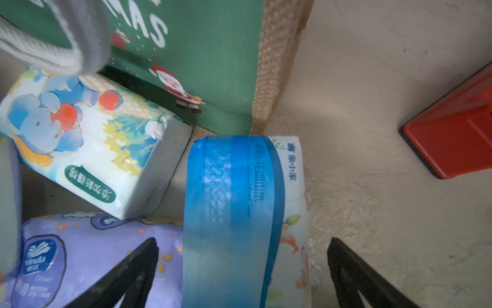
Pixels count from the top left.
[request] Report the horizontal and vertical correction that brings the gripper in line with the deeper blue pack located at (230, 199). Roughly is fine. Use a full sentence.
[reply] The horizontal and vertical correction to target the deeper blue pack located at (230, 199) is 1 cm left and 3 cm up.
